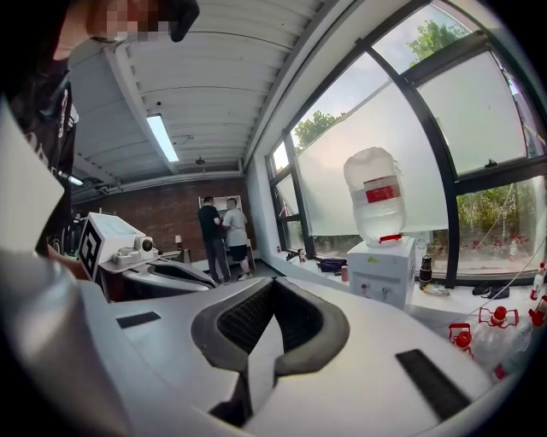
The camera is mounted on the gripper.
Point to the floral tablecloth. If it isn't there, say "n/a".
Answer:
n/a
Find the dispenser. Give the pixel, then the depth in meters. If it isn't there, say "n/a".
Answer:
(383,271), 0.45 m
